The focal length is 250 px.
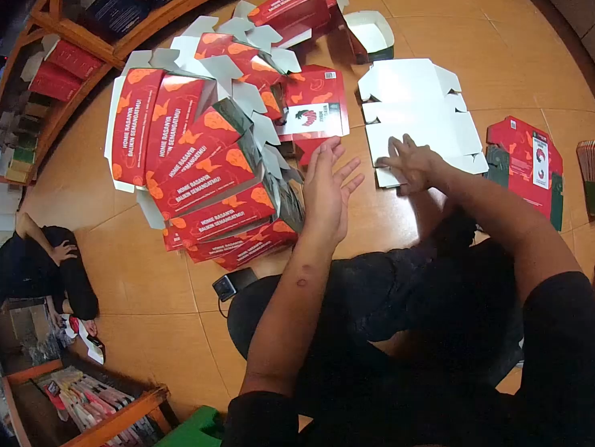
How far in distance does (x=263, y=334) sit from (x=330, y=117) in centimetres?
43.6

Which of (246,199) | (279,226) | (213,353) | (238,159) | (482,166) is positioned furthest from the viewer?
(213,353)

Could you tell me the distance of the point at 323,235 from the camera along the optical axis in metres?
0.30

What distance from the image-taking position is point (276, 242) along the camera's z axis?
0.45 m

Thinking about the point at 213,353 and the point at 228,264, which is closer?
the point at 228,264

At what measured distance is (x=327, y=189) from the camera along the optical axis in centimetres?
30.0

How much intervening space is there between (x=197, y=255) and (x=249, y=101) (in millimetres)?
285

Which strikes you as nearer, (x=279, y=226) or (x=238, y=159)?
(x=238, y=159)

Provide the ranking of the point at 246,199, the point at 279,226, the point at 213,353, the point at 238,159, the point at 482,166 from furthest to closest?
the point at 213,353
the point at 482,166
the point at 279,226
the point at 246,199
the point at 238,159

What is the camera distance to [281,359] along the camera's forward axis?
306mm

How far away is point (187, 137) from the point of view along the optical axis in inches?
11.39

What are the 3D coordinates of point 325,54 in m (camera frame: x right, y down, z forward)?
(0.066, -0.508, 0.614)

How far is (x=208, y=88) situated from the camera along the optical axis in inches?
13.19

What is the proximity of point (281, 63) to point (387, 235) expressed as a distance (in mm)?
456

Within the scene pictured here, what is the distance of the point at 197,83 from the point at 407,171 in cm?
42.4

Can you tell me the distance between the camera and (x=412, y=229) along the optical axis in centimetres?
53.7

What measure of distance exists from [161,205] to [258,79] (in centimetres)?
25.7

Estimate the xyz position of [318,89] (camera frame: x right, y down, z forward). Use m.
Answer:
(0.040, -0.300, 0.495)

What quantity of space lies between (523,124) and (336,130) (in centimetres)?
56.4

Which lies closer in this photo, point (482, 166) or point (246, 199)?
point (246, 199)

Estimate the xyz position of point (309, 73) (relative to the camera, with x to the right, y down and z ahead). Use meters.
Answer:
(0.018, -0.353, 0.503)

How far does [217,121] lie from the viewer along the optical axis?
28.8 centimetres

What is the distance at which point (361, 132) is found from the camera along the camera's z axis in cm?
57.4
